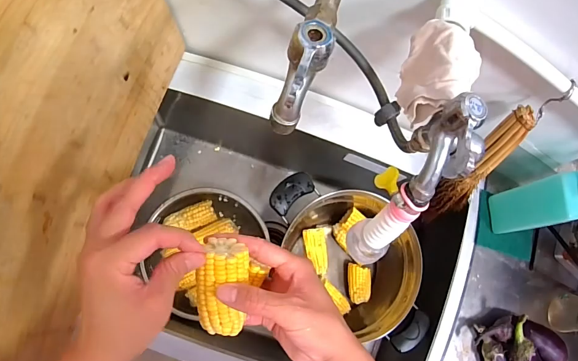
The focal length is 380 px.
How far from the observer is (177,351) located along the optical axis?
1.625 ft

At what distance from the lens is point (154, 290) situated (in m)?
0.229

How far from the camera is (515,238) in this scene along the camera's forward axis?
63.2 centimetres

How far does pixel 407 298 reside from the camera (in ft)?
2.066

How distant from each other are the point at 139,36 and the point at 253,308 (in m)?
0.380

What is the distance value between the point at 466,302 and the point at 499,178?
24.6 cm

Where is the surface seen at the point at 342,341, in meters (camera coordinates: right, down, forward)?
(0.045, 0.123, 0.272)

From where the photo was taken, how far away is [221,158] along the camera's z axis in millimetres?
762

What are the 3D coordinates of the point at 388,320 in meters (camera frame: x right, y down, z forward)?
(0.183, 0.241, 0.621)

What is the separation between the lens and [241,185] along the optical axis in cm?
75.1

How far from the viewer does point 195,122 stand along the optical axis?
76.7 centimetres

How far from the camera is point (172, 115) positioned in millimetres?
766

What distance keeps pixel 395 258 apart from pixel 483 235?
18.6 cm

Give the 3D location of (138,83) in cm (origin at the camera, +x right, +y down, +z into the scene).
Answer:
(-20.4, -13.8, 48.2)

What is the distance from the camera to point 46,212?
35.6 cm
